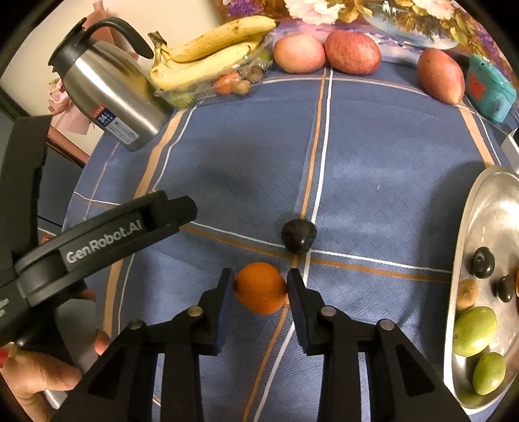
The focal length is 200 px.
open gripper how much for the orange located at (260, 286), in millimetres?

35

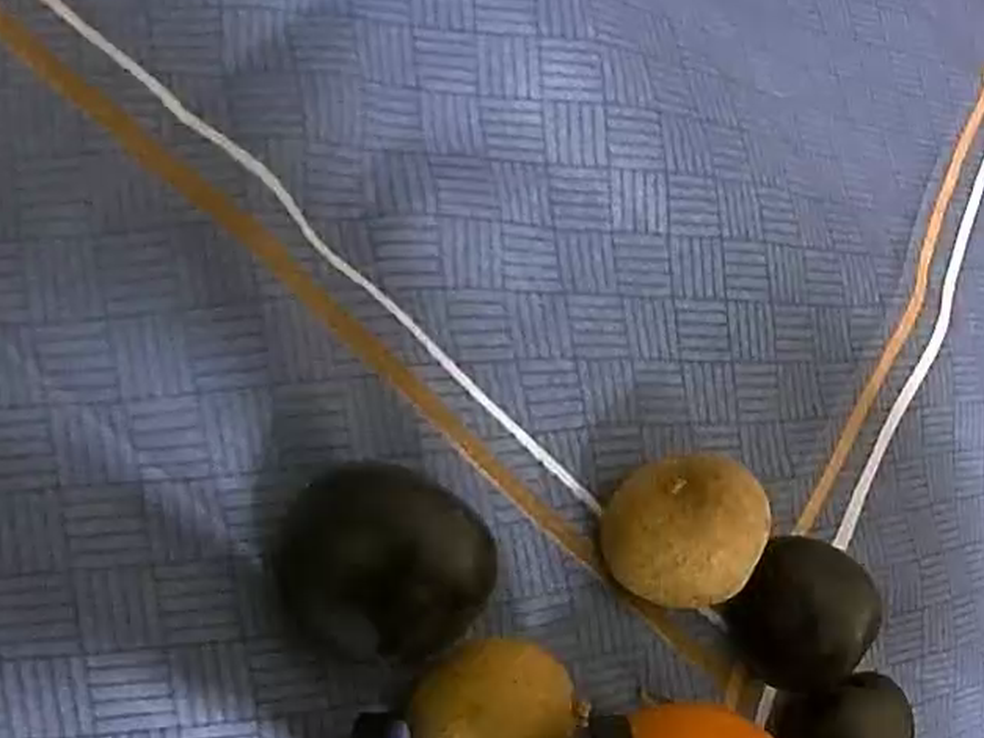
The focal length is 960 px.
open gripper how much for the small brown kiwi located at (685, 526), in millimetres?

26

